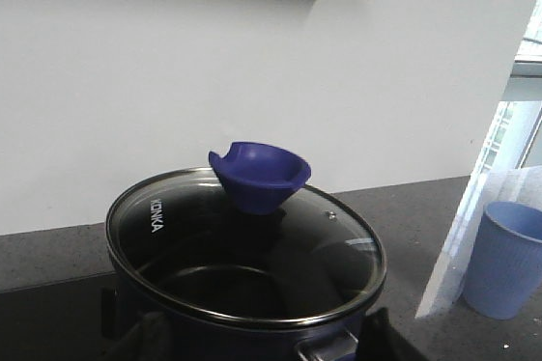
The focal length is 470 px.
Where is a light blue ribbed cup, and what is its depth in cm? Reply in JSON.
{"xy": [521, 240], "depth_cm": 44.9}
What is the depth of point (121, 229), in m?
0.271
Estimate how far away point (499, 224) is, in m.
0.465
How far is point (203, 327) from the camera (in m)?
0.226
